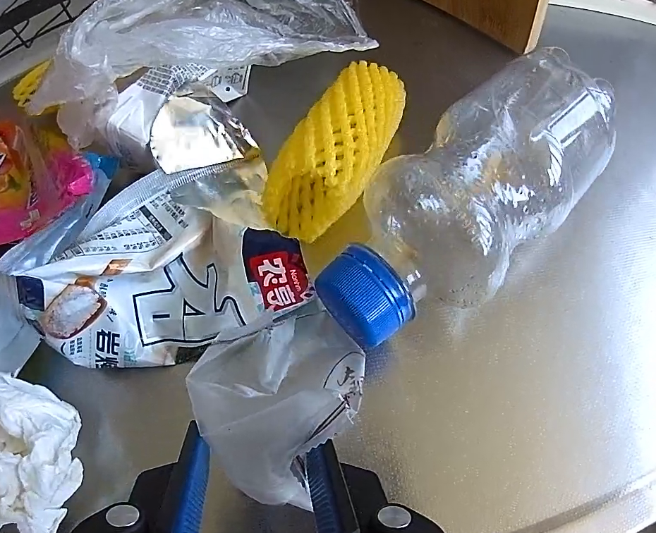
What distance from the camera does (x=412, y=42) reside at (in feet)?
0.814

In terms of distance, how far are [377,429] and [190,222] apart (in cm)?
10.1

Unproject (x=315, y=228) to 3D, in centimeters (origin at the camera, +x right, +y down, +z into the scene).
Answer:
(-0.4, -1.4, 15.4)

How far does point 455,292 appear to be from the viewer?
139mm

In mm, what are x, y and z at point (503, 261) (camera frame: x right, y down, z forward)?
(58, -3, 134)

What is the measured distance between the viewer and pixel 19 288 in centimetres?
12.8

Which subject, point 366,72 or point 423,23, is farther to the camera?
point 423,23

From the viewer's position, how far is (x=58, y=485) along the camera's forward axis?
117mm

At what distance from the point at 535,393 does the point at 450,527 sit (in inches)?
2.36

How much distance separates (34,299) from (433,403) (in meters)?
0.150

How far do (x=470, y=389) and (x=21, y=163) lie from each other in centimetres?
25.1

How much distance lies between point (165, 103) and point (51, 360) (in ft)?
0.402

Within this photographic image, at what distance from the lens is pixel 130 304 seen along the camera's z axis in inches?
5.59

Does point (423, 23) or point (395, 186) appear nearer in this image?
point (395, 186)

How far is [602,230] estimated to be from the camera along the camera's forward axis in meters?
0.184

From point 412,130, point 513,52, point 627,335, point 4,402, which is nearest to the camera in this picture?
point 4,402

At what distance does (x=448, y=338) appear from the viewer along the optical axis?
0.162m

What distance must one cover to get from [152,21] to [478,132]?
130 mm

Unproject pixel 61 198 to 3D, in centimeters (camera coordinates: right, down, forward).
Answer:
(-10.7, -3.2, 15.3)

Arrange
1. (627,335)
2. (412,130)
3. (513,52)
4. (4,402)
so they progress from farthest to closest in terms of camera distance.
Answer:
(513,52) > (412,130) > (627,335) > (4,402)

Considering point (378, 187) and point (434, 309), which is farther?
point (434, 309)

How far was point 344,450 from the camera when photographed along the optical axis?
144 millimetres

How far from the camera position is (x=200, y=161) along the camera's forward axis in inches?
6.26
